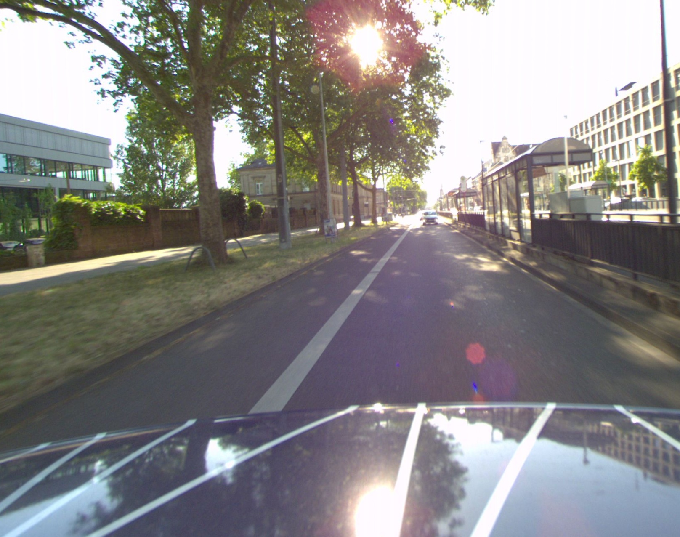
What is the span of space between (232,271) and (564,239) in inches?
360

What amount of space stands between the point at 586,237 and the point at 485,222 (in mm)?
11920

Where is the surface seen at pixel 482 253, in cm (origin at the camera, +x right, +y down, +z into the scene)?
(510, -50, 1289)

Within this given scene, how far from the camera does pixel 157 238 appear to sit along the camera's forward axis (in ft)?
80.2

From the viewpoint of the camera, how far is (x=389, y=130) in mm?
28924

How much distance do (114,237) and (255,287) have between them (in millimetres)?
15584

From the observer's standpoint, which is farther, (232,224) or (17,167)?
(17,167)

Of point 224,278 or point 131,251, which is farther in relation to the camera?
point 131,251

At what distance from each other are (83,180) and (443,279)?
226ft

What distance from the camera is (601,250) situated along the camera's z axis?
559cm

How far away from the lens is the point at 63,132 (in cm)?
6077

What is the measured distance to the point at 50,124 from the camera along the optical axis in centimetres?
5898

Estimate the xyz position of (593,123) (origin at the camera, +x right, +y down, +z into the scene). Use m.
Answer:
(51.63, -28.95, 65.94)

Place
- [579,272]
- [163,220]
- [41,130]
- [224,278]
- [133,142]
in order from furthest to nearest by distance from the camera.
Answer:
[41,130] > [133,142] > [163,220] > [224,278] > [579,272]

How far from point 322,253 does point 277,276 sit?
4.48 metres

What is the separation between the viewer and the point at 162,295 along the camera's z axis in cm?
931

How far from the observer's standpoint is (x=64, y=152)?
61.2 m

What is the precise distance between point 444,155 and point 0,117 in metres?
55.3

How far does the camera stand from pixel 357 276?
33.0 ft

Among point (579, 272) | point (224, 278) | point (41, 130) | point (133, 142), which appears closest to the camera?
point (579, 272)

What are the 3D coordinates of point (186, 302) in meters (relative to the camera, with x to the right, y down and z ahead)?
(-2.67, 0.55, 8.02)

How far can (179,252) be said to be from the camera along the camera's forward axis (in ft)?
72.7

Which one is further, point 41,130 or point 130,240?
point 41,130
